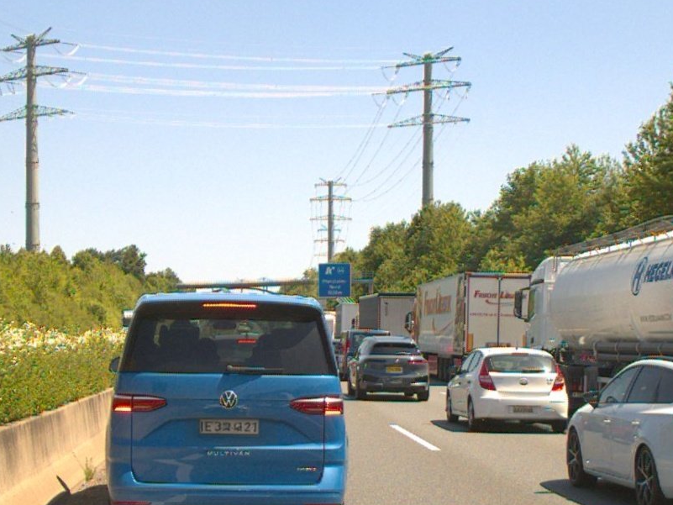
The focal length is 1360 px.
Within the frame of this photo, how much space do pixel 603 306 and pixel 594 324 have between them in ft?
4.13

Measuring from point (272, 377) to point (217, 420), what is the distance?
0.51 m

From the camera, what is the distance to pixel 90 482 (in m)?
14.4

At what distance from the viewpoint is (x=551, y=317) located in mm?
34909

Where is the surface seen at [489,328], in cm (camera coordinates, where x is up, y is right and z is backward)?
(-272, 565, -5064)

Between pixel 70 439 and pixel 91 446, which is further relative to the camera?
pixel 91 446

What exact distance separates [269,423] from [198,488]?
2.27ft

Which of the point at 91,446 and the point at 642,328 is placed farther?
the point at 642,328

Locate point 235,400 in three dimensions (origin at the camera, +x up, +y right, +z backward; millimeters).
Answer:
(-1044, -743, -9970)

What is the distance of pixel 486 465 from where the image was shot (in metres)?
17.5

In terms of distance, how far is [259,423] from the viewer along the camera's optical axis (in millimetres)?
10041

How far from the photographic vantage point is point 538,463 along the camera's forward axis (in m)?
18.0

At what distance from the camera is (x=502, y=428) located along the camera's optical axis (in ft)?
83.2

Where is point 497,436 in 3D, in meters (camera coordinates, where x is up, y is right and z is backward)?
(-2.97, 2.73, -23.02)

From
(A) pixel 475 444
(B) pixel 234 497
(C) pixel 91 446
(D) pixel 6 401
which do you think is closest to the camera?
(B) pixel 234 497

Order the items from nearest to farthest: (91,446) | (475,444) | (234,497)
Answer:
(234,497)
(91,446)
(475,444)

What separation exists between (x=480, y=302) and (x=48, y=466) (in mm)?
38885

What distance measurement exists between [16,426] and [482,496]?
5.08m

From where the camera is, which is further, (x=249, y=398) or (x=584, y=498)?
(x=584, y=498)

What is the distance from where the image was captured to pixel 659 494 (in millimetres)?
12613

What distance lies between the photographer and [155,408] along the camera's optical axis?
32.9 feet

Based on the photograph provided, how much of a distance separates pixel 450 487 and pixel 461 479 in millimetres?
831

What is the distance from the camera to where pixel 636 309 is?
26564 millimetres
